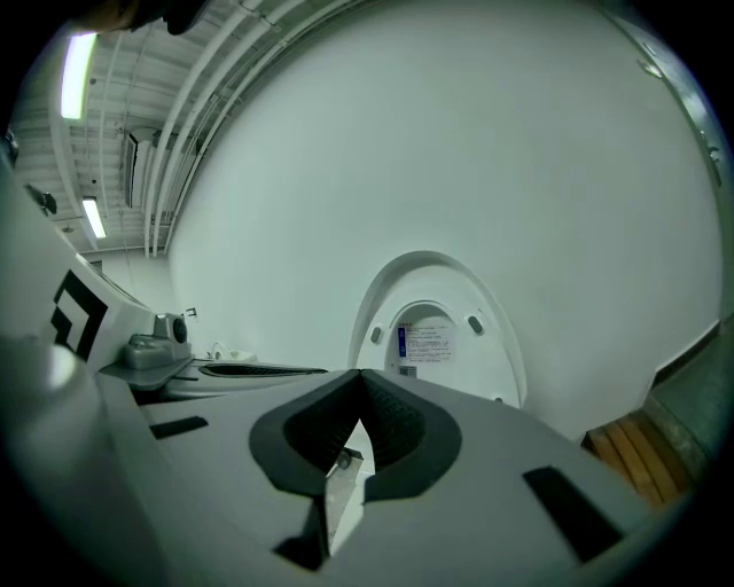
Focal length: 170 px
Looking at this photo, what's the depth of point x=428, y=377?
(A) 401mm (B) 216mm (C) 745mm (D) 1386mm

A

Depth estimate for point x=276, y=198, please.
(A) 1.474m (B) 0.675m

B

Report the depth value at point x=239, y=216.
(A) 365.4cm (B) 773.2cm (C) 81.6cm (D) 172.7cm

C

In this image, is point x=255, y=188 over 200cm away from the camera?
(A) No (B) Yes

A

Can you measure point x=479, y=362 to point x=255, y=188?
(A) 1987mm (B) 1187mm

B

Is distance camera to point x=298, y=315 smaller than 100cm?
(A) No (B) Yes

B

